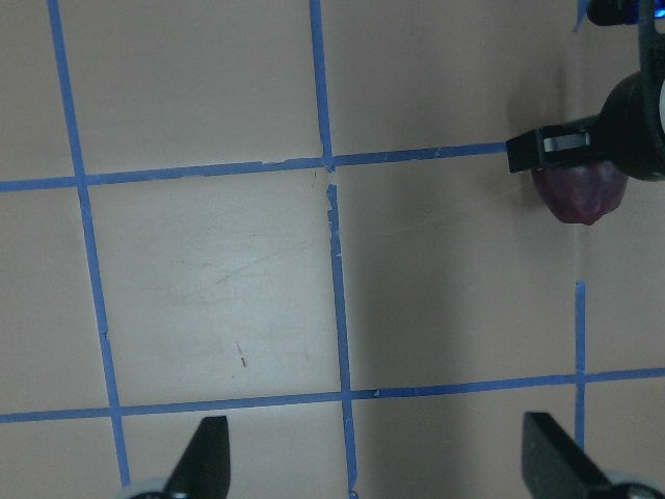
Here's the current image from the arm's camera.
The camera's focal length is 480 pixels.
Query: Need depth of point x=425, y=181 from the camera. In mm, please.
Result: About 463 millimeters.
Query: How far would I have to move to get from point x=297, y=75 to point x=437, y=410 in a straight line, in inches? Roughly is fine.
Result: About 14 inches.
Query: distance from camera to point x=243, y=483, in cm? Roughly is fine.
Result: About 51 centimeters.
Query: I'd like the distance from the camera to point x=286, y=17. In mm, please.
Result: About 440 millimeters.
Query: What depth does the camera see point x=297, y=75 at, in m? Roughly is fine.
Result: About 0.45 meters.
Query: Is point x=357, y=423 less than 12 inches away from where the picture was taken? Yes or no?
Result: No.
